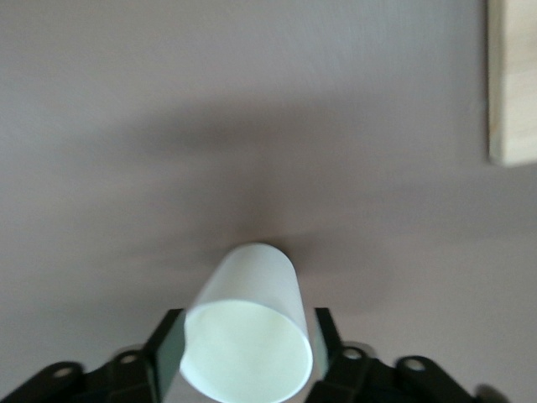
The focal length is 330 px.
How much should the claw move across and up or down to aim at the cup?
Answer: left 0.1 inches, down 1.3 inches
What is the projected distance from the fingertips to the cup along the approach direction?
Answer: roughly 1.0 inches
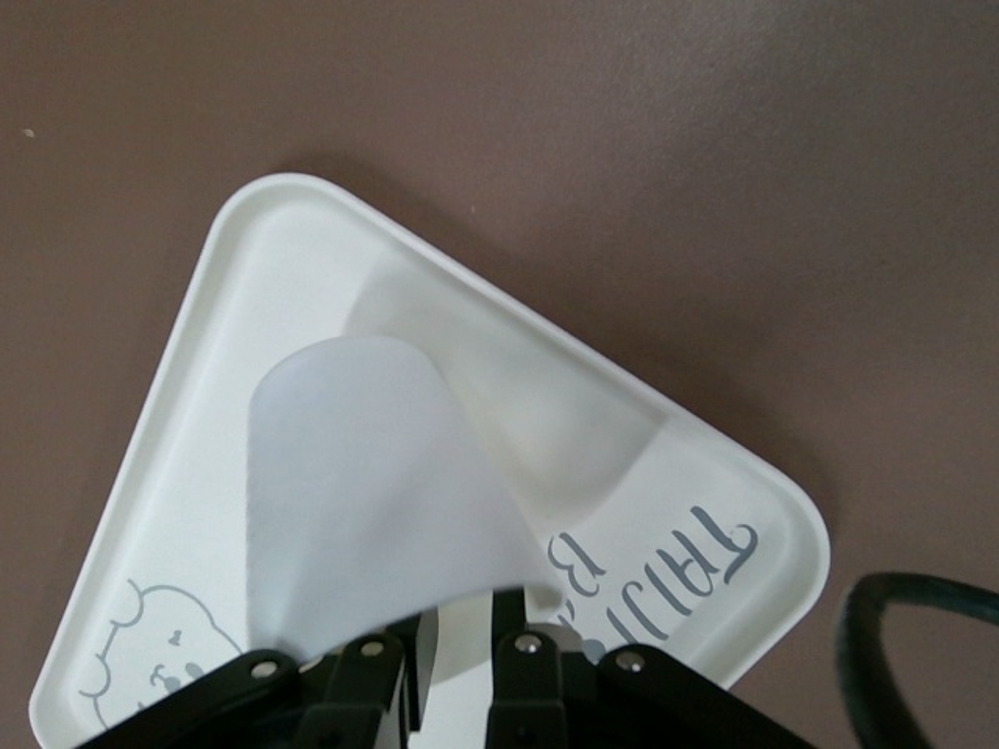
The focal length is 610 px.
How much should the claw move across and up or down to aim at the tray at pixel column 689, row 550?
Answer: right 2.8 inches, up 0.0 inches
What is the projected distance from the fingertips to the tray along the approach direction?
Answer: roughly 1.2 inches
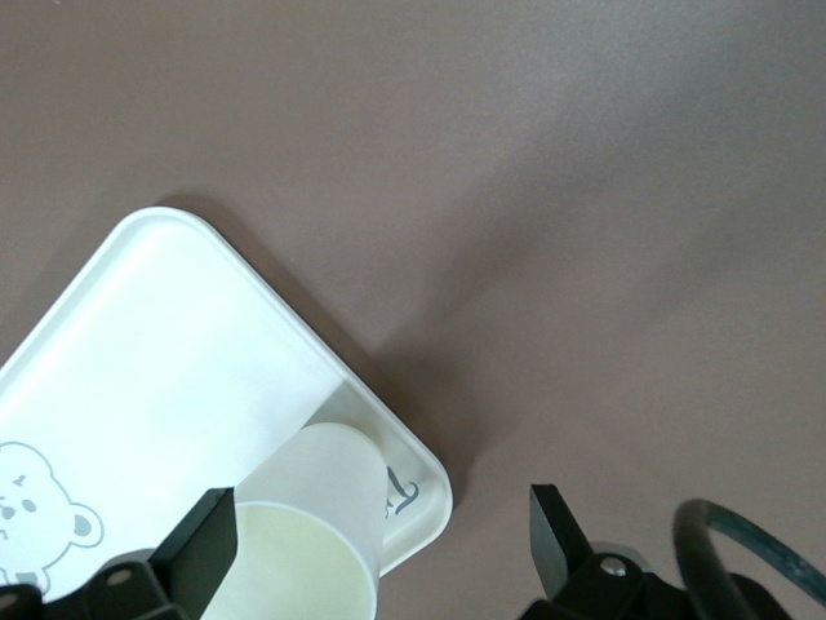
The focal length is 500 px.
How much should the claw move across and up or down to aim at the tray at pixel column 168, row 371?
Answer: left 4.6 inches, up 0.7 inches
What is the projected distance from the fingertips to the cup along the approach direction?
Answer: roughly 0.4 inches
